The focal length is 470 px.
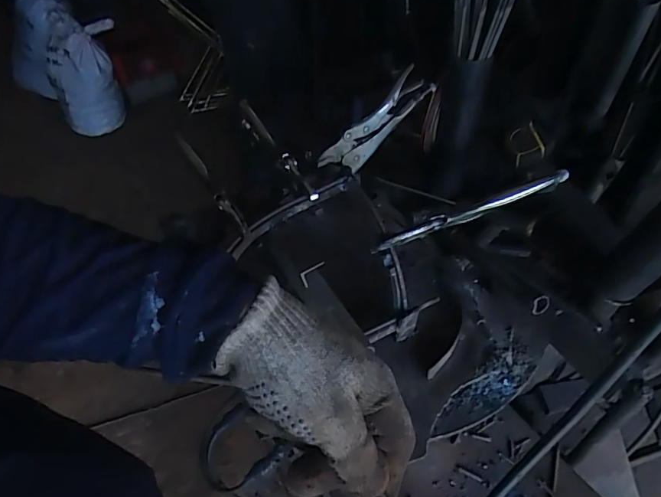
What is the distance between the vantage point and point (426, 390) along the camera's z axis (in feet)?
1.49

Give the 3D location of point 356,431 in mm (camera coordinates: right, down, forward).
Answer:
(14, 101, 257)

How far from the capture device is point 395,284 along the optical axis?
474 mm

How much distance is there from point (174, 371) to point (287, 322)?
0.264 ft

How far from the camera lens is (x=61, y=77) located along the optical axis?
6.911 ft

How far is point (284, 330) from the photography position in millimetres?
260

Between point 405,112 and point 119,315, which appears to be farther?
point 405,112

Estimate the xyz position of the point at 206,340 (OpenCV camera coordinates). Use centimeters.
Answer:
(-7.2, 5.4, 27.2)

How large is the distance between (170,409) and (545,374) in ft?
3.17

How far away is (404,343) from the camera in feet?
1.61

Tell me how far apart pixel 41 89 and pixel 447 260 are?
2516 mm

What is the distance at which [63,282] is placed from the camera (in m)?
0.27

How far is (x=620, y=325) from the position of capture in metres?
0.56

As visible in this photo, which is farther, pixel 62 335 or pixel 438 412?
pixel 438 412

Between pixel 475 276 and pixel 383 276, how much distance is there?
0.12m

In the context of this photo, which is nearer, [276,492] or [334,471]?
[334,471]

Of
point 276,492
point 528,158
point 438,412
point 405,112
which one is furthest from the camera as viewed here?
point 276,492

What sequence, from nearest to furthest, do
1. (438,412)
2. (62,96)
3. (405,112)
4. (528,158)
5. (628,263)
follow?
(438,412) → (628,263) → (405,112) → (528,158) → (62,96)

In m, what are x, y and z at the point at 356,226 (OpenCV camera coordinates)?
(0.031, -0.026, 0.537)

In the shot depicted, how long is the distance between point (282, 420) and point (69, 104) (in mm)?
2402

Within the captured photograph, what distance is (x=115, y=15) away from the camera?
7.438 feet

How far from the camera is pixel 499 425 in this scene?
75.1 centimetres

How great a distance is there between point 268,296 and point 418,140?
0.47 metres
